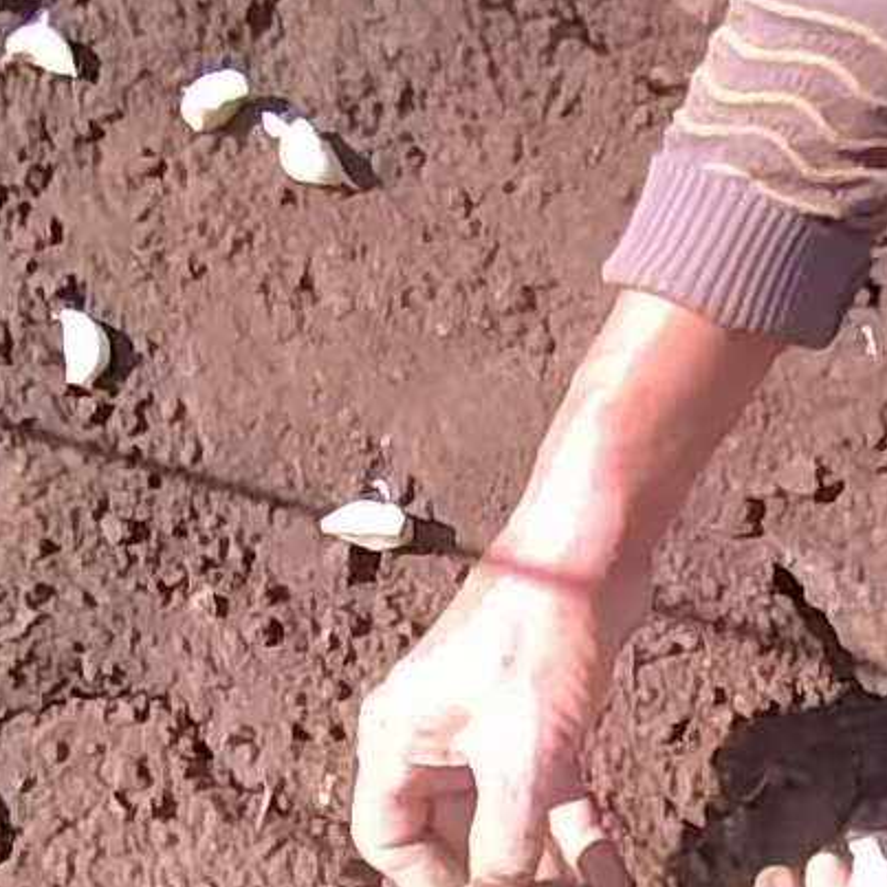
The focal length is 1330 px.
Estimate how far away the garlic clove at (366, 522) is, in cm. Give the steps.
Edges: (323, 515), (410, 543)
True size ~ 3.8 cm
Size in the image = sqrt((410 - 323)**2 + (543 - 515)**2) = 91 px
Distance = focal length * true size / size in the image = 1330 * 3.8 / 91 = 55.5 cm
